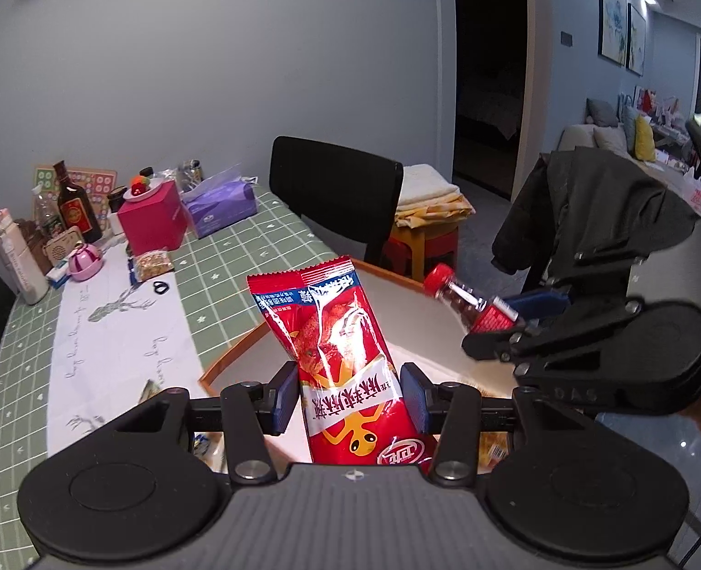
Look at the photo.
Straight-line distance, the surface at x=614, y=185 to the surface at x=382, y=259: 29.5 inches.
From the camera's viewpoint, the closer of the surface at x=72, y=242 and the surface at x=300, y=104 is the surface at x=72, y=242.
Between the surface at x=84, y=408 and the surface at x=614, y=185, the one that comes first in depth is the surface at x=84, y=408.
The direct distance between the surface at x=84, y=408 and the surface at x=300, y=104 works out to 37.3 inches.
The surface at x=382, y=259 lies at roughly 43.5 inches from the camera.
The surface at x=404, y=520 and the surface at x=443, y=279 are 6.5 inches apart.
